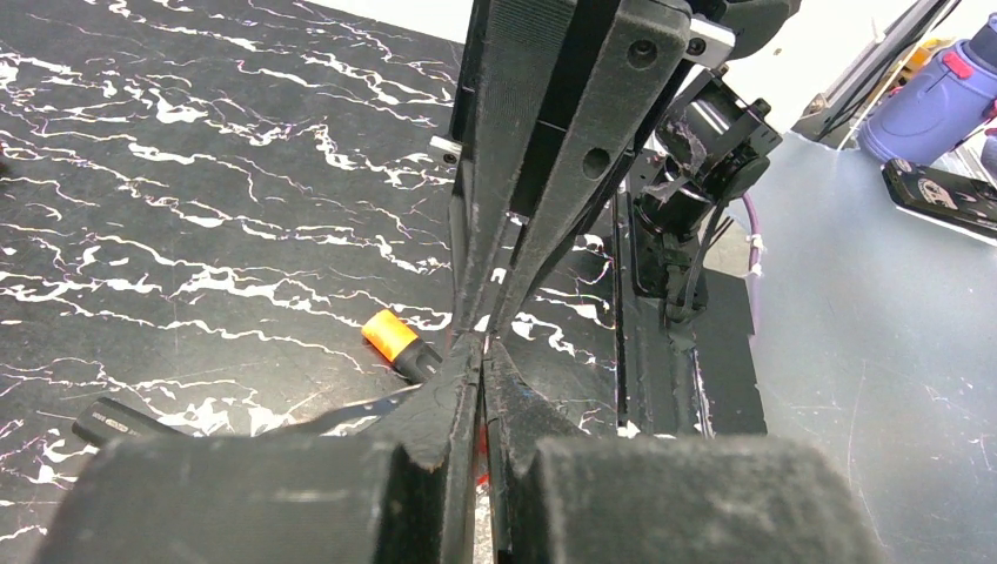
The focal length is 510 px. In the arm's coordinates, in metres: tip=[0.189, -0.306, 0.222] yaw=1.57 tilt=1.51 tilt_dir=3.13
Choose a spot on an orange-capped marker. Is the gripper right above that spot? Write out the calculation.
Orange-capped marker: pixel (393, 337)
Where the gripper would land: (409, 508)
Offset right in the image ≈ -0.023 m
Offset up in the image ≈ 0.107 m
Image right, in the arm's axes = (cos(yaw), sin(yaw)) = (cos(1.57), sin(1.57)) = (0.001, 1.000)
Image up, in the arm's axes = (-sin(yaw), cos(yaw)) = (-1.000, 0.001)
Move = offset right × image right + offset up × image up = -0.023 × (0.001, 1.000) + 0.107 × (-1.000, 0.001) = (-0.107, -0.023) m
New position = tip + move = (0.189, -0.306) + (-0.107, -0.023) = (0.082, -0.329) m
Length of the move = √((-0.107)² + (-0.023)²) = 0.109 m
Lined up (within 0.02 m)? 0.109 ≥ 0.02, so no
